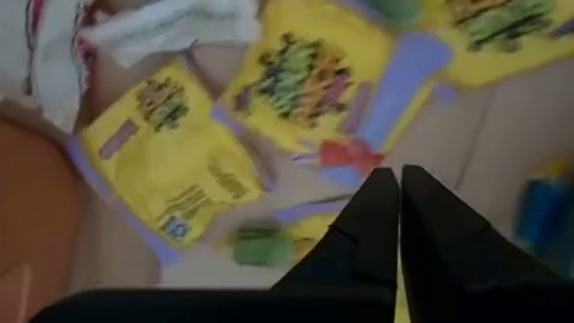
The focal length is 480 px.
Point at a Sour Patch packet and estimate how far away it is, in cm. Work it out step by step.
Location: (158, 154)
Edge pixels: (118, 101), (213, 216)
Span in pixels = √((213 − 118)² + (216 − 101)²) = 149 px
Real span ≈ 6.9 cm
Distance from the camera = focal length × real span / span in pixels = 480 × 6.9 / 149 = 22.2 cm
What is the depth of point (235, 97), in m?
0.209
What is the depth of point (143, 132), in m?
0.215
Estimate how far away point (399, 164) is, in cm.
22.3
